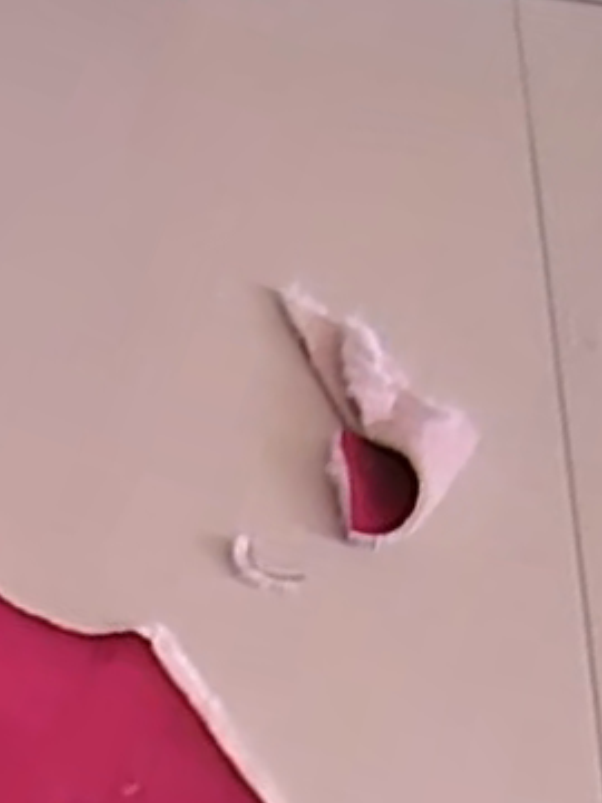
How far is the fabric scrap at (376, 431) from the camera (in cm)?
64.7
